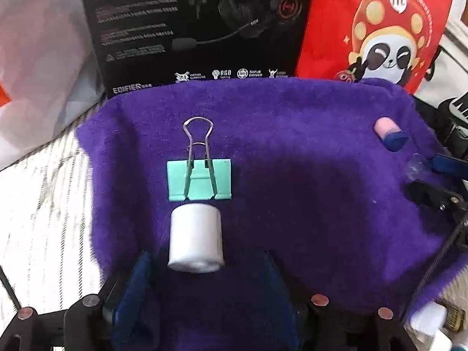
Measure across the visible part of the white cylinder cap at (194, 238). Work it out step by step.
True size: about 2.7 cm
Endpoints: (170, 238), (222, 238)
Size in pixels = 222 - 170 = 52 px
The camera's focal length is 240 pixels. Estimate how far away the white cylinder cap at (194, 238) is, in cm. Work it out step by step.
Distance = focal length * true size / size in pixels = 240 * 2.7 / 52 = 12.5 cm
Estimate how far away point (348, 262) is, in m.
0.134
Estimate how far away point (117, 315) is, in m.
0.070
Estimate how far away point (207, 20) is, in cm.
16.7
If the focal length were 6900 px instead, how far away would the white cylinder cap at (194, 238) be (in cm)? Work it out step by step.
Distance = focal length * true size / size in pixels = 6900 * 2.7 / 52 = 358.3 cm
